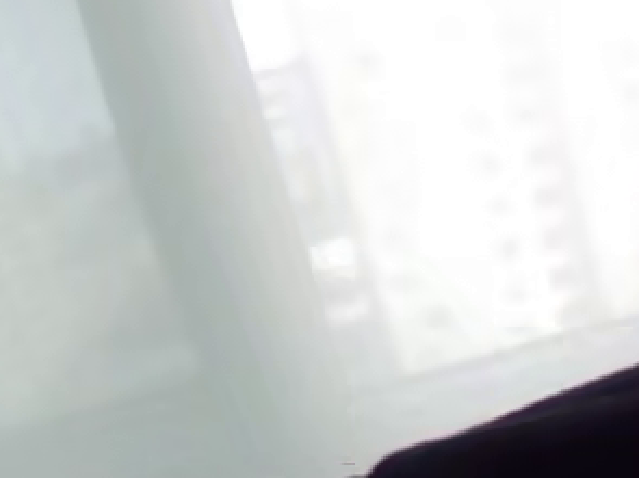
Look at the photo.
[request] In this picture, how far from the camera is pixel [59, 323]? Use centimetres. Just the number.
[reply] 73.4
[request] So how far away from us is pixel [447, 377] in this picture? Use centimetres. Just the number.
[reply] 72.1
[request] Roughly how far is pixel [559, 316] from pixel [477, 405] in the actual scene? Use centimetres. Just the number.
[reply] 12.2
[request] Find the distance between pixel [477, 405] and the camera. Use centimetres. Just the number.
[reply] 72.4
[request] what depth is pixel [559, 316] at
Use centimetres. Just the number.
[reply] 70.2
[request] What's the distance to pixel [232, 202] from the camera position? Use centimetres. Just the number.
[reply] 69.9
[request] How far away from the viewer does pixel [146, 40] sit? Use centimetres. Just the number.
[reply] 67.3
